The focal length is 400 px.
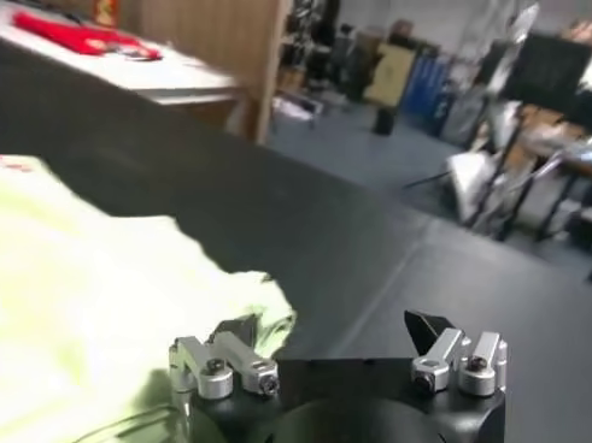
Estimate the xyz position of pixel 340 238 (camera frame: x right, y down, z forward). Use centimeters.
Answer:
(4.5, 1.8, 39.6)

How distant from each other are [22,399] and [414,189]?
3391mm

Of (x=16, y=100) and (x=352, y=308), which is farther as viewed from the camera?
(x=16, y=100)

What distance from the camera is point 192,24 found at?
56.30 inches

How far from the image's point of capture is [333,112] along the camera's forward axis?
5.479 m

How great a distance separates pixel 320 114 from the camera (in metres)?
5.138

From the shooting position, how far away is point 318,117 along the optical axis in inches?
195.73

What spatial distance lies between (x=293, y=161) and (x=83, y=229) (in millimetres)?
334

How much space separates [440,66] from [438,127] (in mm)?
1348

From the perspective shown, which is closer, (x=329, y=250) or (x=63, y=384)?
(x=63, y=384)

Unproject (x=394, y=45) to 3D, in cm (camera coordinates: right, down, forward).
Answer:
(172.0, -305.6, 683.4)

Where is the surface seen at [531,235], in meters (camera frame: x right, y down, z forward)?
(1.864, 0.110, 3.044)

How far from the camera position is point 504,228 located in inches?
77.52

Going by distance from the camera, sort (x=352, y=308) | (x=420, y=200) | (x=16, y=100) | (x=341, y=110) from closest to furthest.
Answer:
(x=352, y=308) → (x=16, y=100) → (x=420, y=200) → (x=341, y=110)

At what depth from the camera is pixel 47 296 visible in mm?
218

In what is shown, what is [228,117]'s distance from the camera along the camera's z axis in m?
1.227

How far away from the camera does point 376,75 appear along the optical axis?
280.08 inches

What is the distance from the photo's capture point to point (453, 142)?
18.932ft

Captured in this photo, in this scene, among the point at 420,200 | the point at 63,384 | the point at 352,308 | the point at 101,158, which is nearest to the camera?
the point at 63,384

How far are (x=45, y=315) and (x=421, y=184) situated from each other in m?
3.591

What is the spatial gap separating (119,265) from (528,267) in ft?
1.391

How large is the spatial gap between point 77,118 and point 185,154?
0.147 m

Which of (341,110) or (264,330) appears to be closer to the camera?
(264,330)
